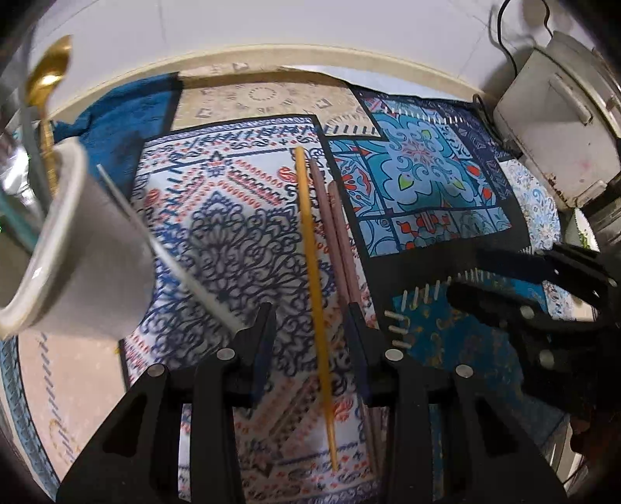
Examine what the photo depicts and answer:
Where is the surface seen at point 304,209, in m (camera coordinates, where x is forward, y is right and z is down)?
(0.167, -0.005, -0.029)

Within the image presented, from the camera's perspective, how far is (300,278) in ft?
0.483

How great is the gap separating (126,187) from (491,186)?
37.8cm

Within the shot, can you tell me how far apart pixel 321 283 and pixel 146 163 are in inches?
7.20

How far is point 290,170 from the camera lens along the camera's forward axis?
18.0 cm

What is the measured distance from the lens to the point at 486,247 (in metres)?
0.125

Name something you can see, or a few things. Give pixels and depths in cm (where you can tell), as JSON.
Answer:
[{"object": "yellow stick", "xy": [314, 302], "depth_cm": 14.2}, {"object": "white stick", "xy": [183, 277], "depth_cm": 13.5}, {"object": "cup", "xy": [78, 248]}, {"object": "gold spoon", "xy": [47, 85]}, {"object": "patterned cloth", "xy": [241, 217], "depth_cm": 15.7}]

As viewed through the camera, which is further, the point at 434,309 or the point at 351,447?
the point at 434,309

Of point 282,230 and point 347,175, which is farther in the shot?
point 347,175

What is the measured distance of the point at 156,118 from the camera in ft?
0.619

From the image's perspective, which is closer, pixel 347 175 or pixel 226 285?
pixel 226 285

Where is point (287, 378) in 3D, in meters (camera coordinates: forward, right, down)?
(0.122, -0.014, 0.074)

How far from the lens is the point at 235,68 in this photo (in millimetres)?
195

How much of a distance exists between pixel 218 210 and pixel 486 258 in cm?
18.5

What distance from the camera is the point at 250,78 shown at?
22.9 centimetres

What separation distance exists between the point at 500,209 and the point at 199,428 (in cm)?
30.8

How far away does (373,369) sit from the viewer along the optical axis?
7.3 centimetres

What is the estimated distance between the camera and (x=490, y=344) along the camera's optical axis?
0.475ft
